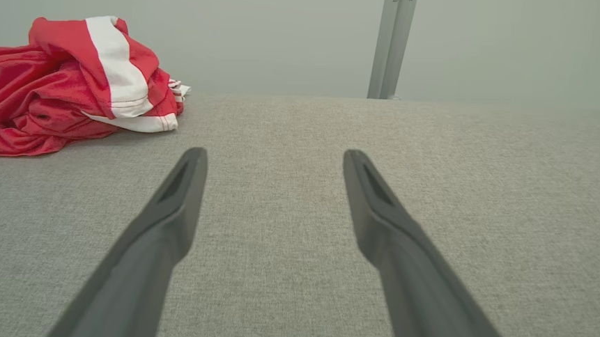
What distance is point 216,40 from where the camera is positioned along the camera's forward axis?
72.7 centimetres

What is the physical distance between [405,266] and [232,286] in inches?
6.92

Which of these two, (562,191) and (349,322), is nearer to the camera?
(349,322)

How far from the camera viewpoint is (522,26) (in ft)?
2.569

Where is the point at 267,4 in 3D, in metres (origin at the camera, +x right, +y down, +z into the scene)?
(-0.067, -0.350, 0.697)

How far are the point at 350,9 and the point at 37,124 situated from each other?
0.630 meters

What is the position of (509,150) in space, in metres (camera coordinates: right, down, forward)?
(0.226, -0.020, 0.389)

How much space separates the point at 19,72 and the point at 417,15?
2.440ft

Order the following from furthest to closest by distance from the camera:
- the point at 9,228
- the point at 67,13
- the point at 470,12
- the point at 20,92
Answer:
the point at 470,12 → the point at 67,13 → the point at 20,92 → the point at 9,228

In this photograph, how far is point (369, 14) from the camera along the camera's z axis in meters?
0.731

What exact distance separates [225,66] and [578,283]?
2.297 ft

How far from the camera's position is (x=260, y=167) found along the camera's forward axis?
325 mm

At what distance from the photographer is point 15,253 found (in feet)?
0.736

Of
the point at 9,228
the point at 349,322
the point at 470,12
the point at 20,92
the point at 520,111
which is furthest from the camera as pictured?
the point at 470,12

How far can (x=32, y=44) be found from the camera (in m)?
0.317

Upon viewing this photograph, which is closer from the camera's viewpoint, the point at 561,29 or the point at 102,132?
the point at 102,132

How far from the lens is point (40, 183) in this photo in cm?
28.3

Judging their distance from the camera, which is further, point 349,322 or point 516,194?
point 516,194

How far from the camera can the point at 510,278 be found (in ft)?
0.820

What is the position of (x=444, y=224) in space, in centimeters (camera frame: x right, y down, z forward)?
(11.3, 4.4, 28.4)

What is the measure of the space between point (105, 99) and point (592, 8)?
1002 millimetres

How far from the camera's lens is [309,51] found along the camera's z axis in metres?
0.762

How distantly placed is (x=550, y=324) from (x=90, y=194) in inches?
13.65
